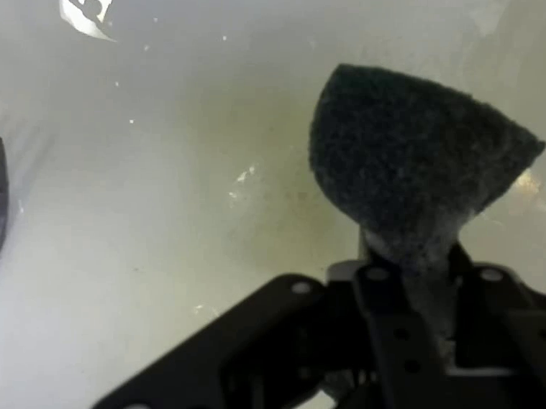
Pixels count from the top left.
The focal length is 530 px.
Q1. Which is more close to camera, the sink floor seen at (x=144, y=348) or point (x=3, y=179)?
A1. point (x=3, y=179)

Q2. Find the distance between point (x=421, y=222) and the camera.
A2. 135 mm

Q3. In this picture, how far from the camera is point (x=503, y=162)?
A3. 134 mm

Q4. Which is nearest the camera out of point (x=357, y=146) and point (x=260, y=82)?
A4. point (x=357, y=146)

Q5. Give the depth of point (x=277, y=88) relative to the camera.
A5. 206 mm

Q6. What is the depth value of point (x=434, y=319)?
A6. 140 mm

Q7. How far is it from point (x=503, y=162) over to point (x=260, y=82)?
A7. 103 mm

